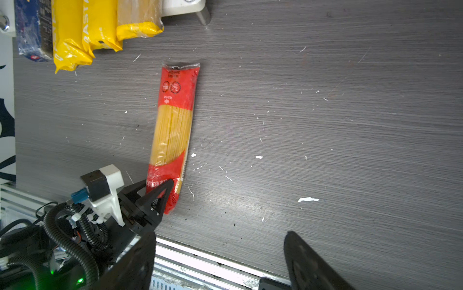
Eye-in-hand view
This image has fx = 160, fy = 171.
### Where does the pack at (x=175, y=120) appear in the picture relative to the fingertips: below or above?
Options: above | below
above

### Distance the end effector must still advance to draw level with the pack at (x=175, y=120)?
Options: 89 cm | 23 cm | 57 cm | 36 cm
23 cm

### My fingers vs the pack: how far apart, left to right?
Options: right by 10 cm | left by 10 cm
left by 10 cm

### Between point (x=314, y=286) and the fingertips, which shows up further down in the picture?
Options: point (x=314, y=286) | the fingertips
point (x=314, y=286)

